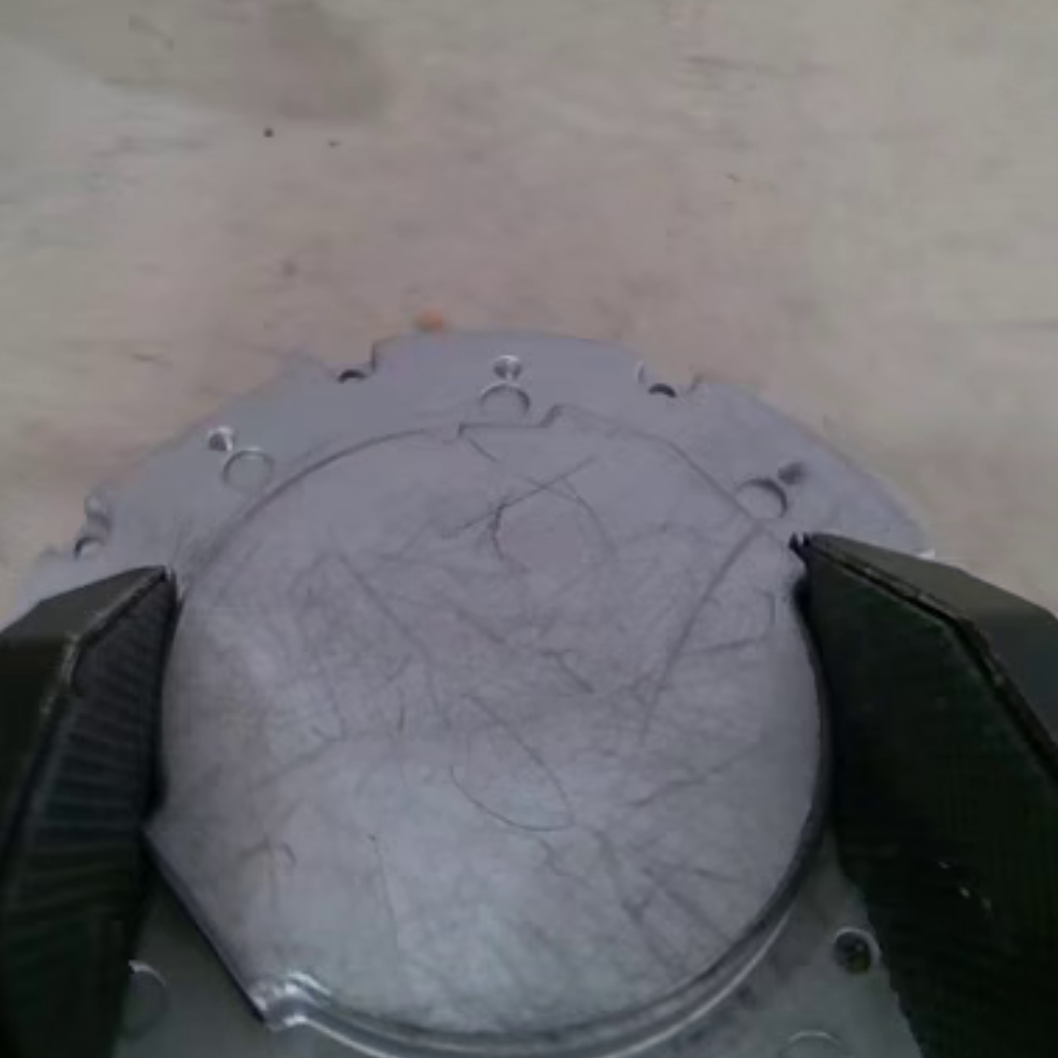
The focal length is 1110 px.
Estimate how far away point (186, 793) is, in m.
0.089
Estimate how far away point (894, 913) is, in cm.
7.8
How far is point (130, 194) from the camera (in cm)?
15.1
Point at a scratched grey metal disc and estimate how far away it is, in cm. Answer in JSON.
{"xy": [488, 824], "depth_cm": 8.5}
